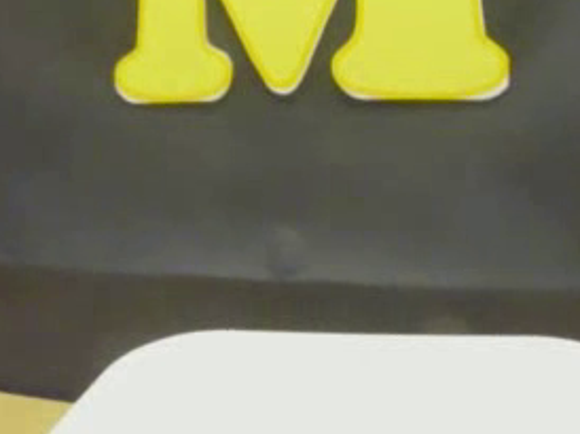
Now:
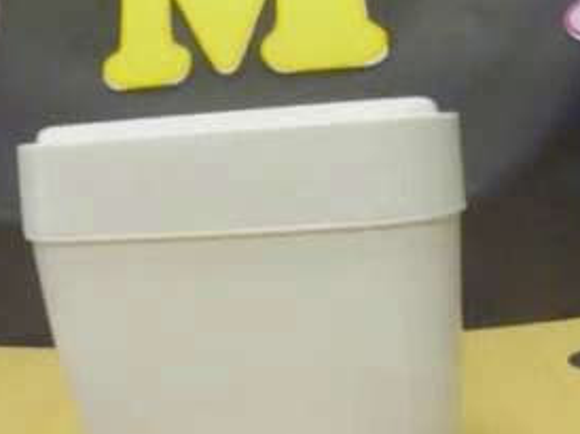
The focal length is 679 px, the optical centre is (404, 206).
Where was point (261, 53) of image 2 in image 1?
[331, 69]
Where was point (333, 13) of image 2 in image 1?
[436, 19]
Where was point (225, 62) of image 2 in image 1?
[280, 77]
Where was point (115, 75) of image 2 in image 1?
[129, 83]
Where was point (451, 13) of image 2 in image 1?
out of view
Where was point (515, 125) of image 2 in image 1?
out of view
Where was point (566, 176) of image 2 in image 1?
out of view
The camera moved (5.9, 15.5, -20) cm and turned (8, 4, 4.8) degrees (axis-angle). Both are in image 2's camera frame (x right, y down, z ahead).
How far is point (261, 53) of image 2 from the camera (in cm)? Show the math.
Match in image 1: (331, 69)
Lens distortion: too large to triangulate
Estimated depth ≈ 74.9 cm
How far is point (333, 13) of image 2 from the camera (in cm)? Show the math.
Match in image 1: (436, 19)
Lens distortion: too large to triangulate
Estimated depth ≈ 74.3 cm
